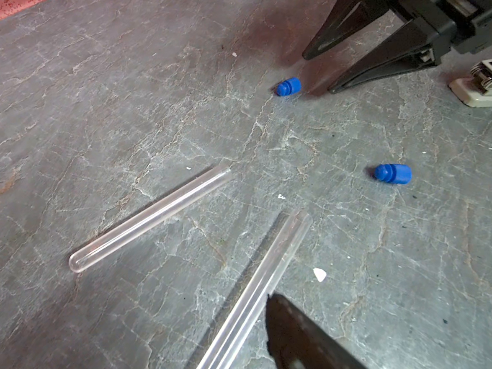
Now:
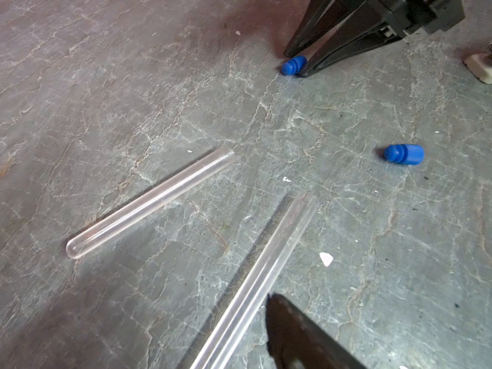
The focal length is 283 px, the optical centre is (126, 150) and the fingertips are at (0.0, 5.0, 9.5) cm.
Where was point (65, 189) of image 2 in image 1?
[68, 204]
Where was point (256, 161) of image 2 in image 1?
[252, 179]
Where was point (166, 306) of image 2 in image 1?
[165, 320]
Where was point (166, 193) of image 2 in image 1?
[166, 208]
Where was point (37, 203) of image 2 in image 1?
[41, 217]
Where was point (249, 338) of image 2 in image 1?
[246, 352]
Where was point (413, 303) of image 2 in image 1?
[404, 318]
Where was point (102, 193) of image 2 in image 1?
[104, 208]
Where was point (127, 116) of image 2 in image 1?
[128, 133]
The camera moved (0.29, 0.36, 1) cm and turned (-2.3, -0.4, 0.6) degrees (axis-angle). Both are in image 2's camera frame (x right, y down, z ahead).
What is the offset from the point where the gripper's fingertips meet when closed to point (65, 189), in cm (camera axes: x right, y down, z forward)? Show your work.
Match in image 1: (68, 204)
Lens distortion: small
Corrected for the turn = (68, 204) rotated by (2.3, 0.4, -0.6) degrees = (71, 193)
Parallax in x = 71 - 65 = 6 px, too small to triangulate
Depth by eye ≈ 24.0 cm
Right of the camera ≈ -5.2 cm
Down from the camera ≈ 3.1 cm
From the fingertips = (right, down, depth) - fingertips = (-5.2, 3.1, 24.0) - (0.0, 5.0, 9.5) = (-5.2, -1.9, 14.5) cm
If I closed now, would that point be between the fingertips? no
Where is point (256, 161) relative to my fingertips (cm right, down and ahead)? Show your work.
Match in image 1: (252, 179)
Lens distortion: small
Corrected for the turn = (252, 179) rotated by (2.3, 0.4, -0.6) degrees = (254, 166)
Parallax in y = 166 - 161 = 5 px, too small to triangulate
Depth by eye ≈ 24.4 cm
Right of the camera = (x - centre x) × depth / focal length = (256 - 126) × 24.4 / 283 = 11.2 cm
Down from the camera = (y - centre y) × depth / focal length = (161 - 150) × 24.4 / 283 = 0.9 cm
From the fingertips = (right, down, depth) - fingertips = (11.2, 0.9, 24.4) - (0.0, 5.0, 9.5) = (11.2, -4.1, 14.9) cm
If I closed now, would that point be between the fingertips? no
